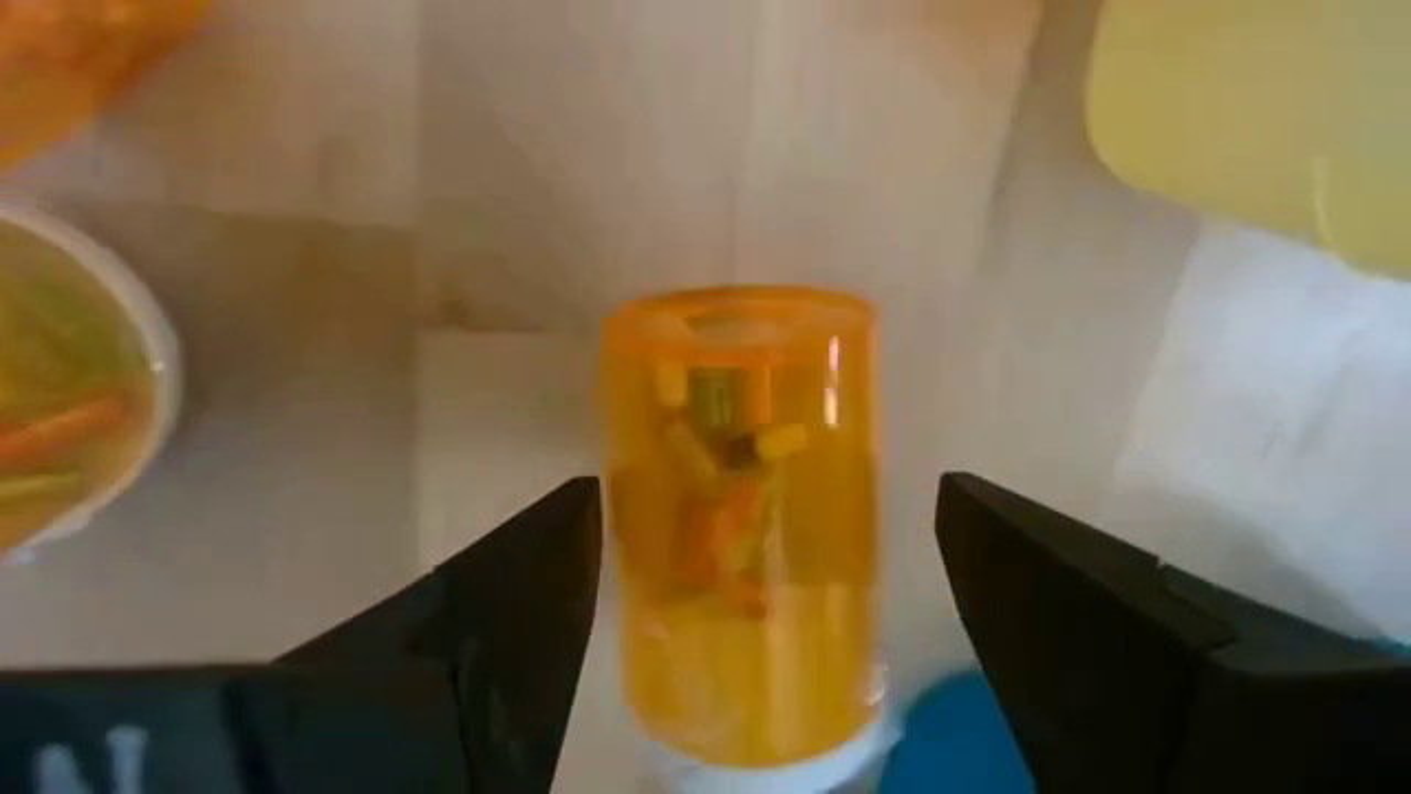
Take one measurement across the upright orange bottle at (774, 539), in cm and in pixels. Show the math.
Real span ~ 4.3 cm
Endpoints: (614, 549), (875, 534)
Apparent span = sqrt((875 - 614)**2 + (549 - 534)**2) = 261 px
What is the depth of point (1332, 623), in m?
0.21
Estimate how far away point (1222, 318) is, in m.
0.15
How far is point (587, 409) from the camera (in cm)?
12.2
